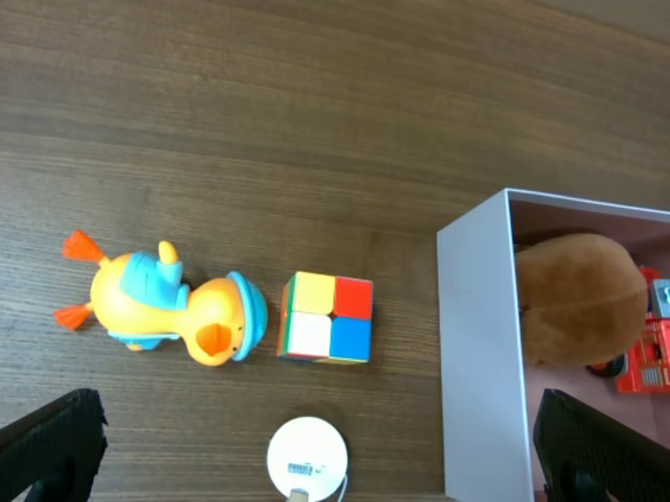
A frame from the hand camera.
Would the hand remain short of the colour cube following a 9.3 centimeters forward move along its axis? Yes.
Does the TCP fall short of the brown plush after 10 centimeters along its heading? Yes.
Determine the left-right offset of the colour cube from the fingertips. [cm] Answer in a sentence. The side offset from the fingertips to the colour cube works out to 0.3 centimeters to the right.
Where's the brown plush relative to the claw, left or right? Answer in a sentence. In this image, the brown plush sits on the gripper's right.
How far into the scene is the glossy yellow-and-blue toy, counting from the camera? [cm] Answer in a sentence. The distance from the camera to the glossy yellow-and-blue toy is 25.2 centimeters.
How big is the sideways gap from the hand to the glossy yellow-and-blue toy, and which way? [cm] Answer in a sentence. Relative to the jaws, the side-to-side position of the glossy yellow-and-blue toy is 9.6 centimeters to the left.
